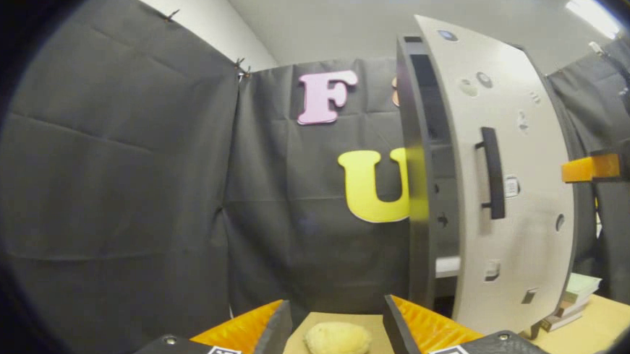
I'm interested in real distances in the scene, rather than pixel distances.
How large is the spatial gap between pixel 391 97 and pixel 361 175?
1.512 ft

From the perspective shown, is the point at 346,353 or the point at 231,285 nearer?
the point at 346,353

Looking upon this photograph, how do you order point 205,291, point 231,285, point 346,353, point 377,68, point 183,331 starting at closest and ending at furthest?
point 346,353 → point 183,331 → point 205,291 → point 231,285 → point 377,68

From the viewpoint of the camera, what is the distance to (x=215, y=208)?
0.927 meters

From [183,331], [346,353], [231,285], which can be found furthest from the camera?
[231,285]

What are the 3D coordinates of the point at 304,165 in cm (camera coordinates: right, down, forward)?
(-4.3, -5.7, 96.6)

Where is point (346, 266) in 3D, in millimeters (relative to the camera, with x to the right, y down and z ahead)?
(118, 397, 829)

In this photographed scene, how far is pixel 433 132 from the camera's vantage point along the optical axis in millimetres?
706

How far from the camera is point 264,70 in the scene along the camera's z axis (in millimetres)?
1216

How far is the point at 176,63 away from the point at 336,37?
1971 millimetres

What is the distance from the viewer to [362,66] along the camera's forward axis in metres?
1.079

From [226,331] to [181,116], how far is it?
951 millimetres

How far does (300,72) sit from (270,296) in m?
1.275

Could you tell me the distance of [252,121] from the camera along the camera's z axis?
1.094 metres

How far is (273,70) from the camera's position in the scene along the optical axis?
3.906 feet

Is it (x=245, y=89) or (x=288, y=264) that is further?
(x=245, y=89)

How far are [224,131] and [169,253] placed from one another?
669 millimetres

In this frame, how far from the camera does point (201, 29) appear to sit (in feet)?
3.990

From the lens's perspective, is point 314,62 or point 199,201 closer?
point 199,201

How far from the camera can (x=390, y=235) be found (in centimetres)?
80.9

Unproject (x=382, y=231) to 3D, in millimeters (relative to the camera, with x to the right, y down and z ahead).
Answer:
(254, 233, 820)

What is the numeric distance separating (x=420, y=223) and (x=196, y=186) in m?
0.826

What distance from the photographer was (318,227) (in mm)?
884
